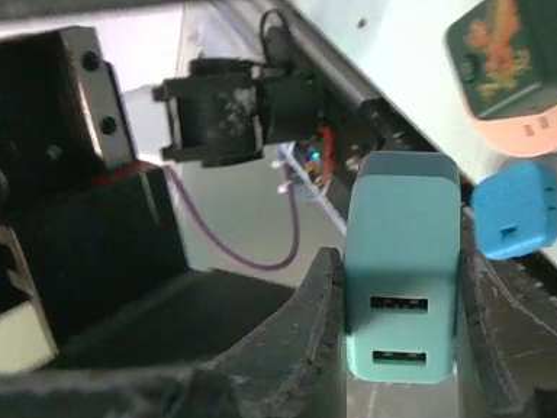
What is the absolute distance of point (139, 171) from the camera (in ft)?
0.678

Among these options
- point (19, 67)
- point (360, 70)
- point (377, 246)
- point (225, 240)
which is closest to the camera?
point (377, 246)

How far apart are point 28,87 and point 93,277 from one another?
58 millimetres

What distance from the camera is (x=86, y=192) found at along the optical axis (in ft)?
0.641

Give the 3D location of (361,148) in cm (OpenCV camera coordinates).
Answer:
(7.4, -5.3, 54.4)

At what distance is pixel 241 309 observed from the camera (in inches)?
7.69

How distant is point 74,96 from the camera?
20.1 centimetres

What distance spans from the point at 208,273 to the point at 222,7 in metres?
0.575

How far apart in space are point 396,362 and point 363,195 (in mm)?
40

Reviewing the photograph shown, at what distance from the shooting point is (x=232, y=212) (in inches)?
32.37

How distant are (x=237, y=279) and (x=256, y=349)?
121mm

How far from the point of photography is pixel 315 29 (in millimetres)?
593

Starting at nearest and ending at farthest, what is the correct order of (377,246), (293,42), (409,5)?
1. (377,246)
2. (409,5)
3. (293,42)

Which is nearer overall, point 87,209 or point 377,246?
point 377,246

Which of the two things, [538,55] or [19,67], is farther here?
[538,55]

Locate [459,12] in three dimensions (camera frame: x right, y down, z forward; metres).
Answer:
(0.128, -0.141, 0.428)

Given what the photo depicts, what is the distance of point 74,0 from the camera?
133 mm

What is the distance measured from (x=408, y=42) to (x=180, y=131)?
19.1 cm

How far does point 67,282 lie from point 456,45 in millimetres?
227

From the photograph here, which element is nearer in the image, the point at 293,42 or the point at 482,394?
the point at 482,394

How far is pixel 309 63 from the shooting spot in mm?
588

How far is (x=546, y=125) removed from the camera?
0.350 m

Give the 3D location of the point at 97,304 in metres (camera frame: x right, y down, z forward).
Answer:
(-0.052, 0.028, 0.203)
